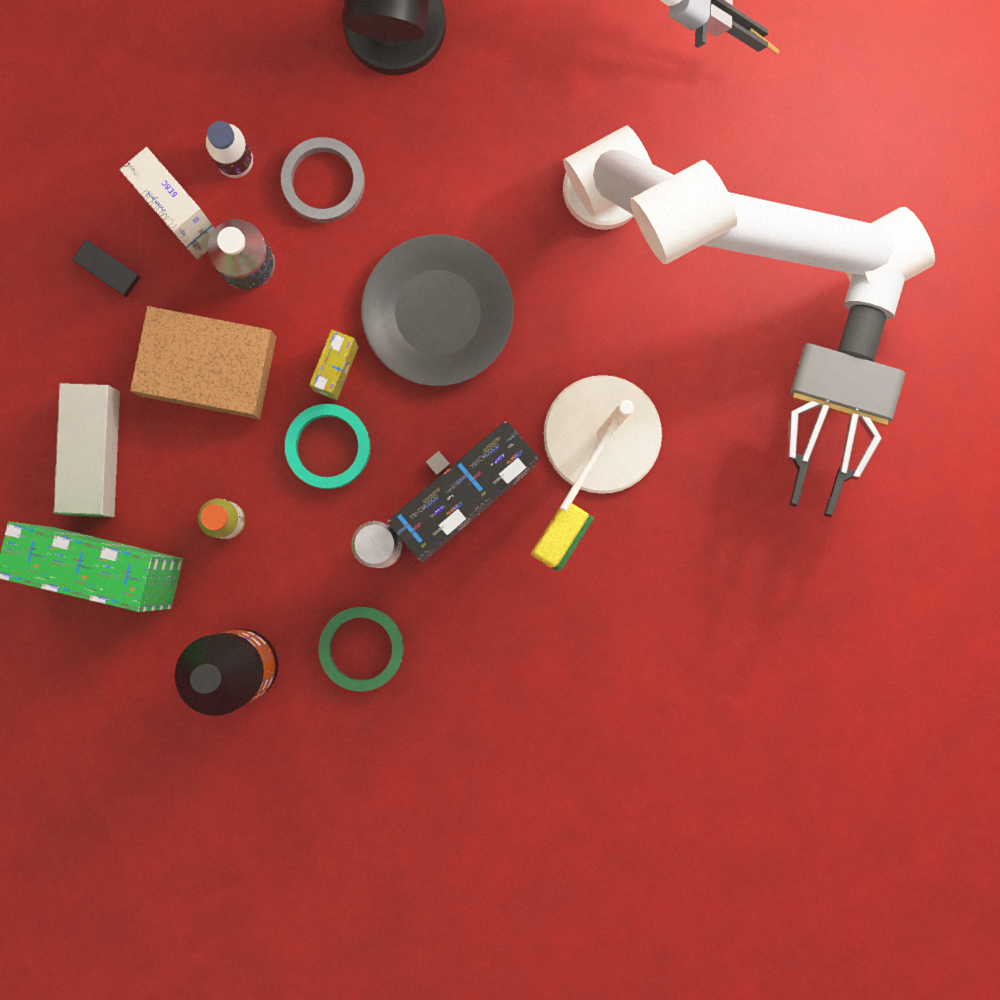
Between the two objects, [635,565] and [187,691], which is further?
[635,565]

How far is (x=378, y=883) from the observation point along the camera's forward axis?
2.200 meters

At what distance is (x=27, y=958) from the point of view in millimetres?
2189

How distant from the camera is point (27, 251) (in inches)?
87.67

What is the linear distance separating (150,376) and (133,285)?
13.5 centimetres

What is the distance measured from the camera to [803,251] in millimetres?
1967

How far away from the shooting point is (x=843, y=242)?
1.997m

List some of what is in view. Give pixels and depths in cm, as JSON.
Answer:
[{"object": "box", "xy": [89, 567], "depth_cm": 199.3}]

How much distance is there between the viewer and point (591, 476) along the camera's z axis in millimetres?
2211

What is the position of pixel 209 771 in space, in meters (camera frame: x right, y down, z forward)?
(-0.352, 0.329, 2.202)

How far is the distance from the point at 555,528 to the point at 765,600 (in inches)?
15.85

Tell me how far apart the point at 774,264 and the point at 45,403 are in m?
0.910

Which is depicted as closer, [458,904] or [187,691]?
[187,691]

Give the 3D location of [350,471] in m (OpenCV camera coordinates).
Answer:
(-0.181, -0.034, 2.197)

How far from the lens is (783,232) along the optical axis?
1.933 meters

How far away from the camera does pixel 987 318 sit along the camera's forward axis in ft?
7.353

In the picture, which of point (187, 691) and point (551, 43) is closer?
point (187, 691)

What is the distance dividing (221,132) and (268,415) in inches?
13.59
